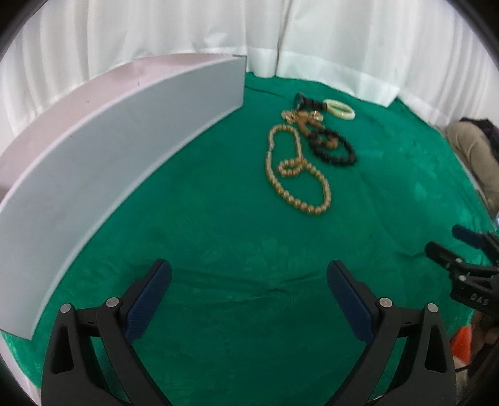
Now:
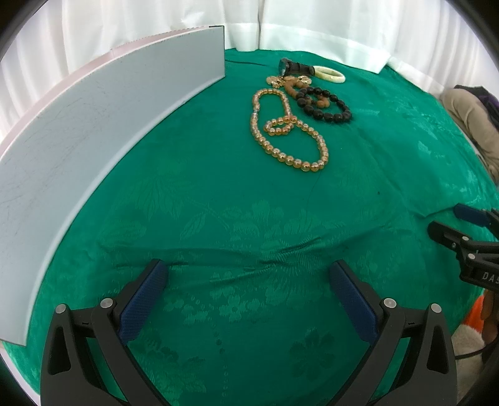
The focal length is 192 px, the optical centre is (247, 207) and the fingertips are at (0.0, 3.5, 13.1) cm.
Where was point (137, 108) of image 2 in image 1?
[162, 135]
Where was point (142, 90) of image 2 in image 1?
[168, 118]
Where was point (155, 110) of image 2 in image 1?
[178, 137]
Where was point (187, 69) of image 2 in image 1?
[210, 99]
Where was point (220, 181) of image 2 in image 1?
[237, 218]
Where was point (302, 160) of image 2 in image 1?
[307, 204]
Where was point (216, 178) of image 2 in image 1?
[233, 214]
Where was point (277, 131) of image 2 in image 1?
[288, 172]
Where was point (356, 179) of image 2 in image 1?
[352, 223]
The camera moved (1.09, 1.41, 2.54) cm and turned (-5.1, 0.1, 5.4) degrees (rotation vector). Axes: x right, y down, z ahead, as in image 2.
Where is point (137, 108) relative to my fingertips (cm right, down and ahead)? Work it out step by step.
In image 1: (162, 135)
Lens distortion: too large to triangulate
Estimated depth ≈ 15.2 cm
Right of the camera ≈ -11.1 cm
Down from the camera ≈ -10.0 cm
Offset = (right, down, depth) - fingertips = (-11.1, -10.0, 15.2) - (0.0, 3.5, 13.1) = (-11.1, -13.5, 2.1) cm
Would closing now pinch that exact spot? no
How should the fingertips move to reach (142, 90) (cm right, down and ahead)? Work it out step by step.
In image 1: (168, 118)
Lens distortion: too large to triangulate
Estimated depth ≈ 14.6 cm
Right of the camera ≈ -10.6 cm
Down from the camera ≈ -11.8 cm
Offset = (right, down, depth) - fingertips = (-10.6, -11.8, 14.6) - (0.0, 3.5, 13.1) = (-10.6, -15.3, 1.5) cm
Would closing now pinch that exact spot? no
